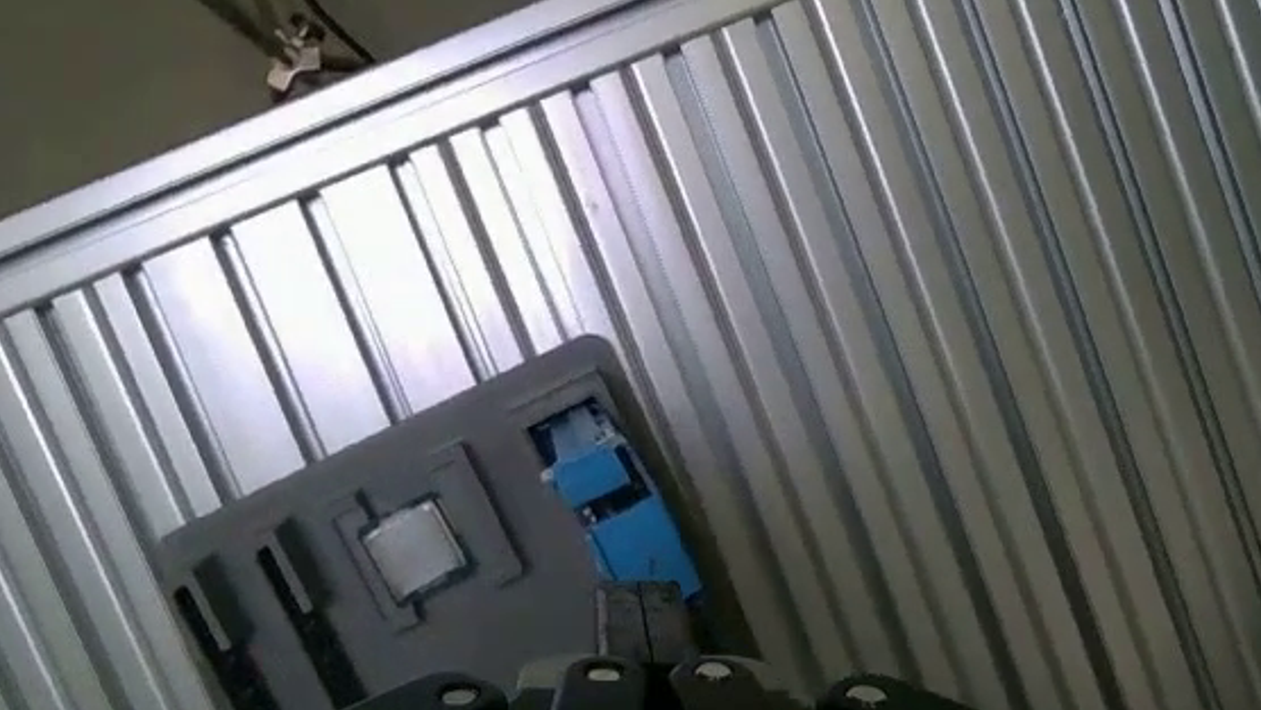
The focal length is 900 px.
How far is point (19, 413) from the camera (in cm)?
36.5
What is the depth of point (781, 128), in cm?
36.5
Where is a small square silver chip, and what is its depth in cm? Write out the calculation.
Location: (416, 550)
Edge pixels: (394, 512), (434, 586)
Size in the image = sqrt((434 - 394)^2 + (586 - 512)^2) = 84 px
Physical size ≈ 3.4 cm
Depth = focal length * physical size / size in the image = 900 * 3.4 / 84 = 36.4 cm
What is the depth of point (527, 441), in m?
0.358
